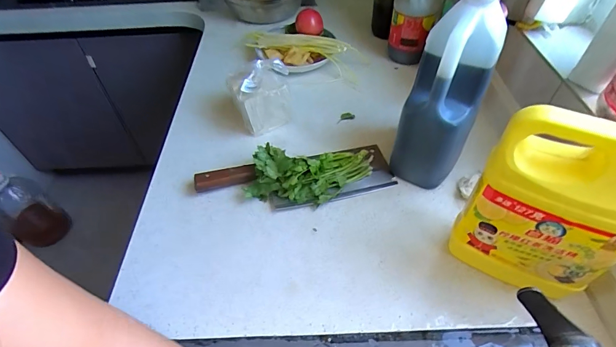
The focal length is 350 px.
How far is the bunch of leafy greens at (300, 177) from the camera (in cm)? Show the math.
Endpoints: (253, 164), (371, 173)
Real size: about 17.3 cm
Size in pixels = sqrt((371 - 253)^2 + (173 - 164)^2) = 118 px
Depth = focal length * real size / size in pixels = 350 * 17.3 / 118 = 51.3 cm
